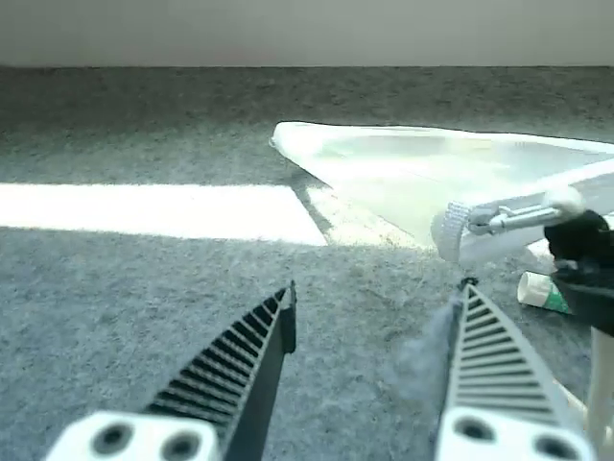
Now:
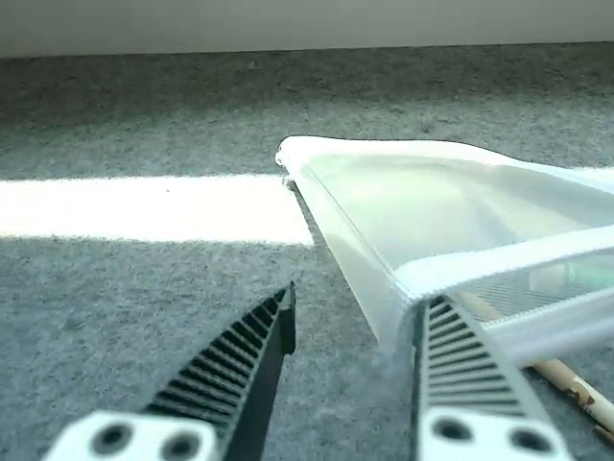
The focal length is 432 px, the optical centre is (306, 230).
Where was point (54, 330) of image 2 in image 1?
[90, 323]
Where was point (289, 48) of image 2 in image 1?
[306, 65]
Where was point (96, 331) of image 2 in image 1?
[128, 325]
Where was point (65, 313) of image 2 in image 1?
[100, 308]
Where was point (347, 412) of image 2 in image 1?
[349, 404]
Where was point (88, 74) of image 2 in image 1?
[119, 85]
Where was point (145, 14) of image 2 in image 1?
[173, 31]
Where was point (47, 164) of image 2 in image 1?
[82, 170]
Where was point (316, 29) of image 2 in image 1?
[332, 48]
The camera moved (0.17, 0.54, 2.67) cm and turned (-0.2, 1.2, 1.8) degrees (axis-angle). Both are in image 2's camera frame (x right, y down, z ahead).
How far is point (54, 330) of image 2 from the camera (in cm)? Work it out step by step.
Same point in image 1: (90, 323)
Lens distortion: small
With the camera's turn undone = (90, 323) rotated by (0.2, -1.2, -1.8) degrees = (82, 329)
Disparity in x = 82 - 54 = 28 px
Pixels from centre = 82 - 306 = -224 px
Depth = (focal length * move right - pixels from centre * move ahead) / disparity = (432 * 0.17 - (-224) * 2.67) / 28 = (73.44 - (-598.08)) / 28 = 671.52 / 28 = 24.0 cm
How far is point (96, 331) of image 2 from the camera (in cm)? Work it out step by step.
Same point in image 1: (128, 325)
Lens distortion: small
With the camera's turn undone = (128, 325) rotated by (0.2, -1.2, -1.8) degrees = (121, 330)
Disparity in x = 121 - 96 = 25 px
Pixels from centre = 121 - 306 = -185 px
Depth = (focal length * move right - pixels from centre * move ahead) / disparity = (432 * 0.17 - (-185) * 2.67) / 25 = (73.44 - (-493.95)) / 25 = 567.39 / 25 = 22.7 cm
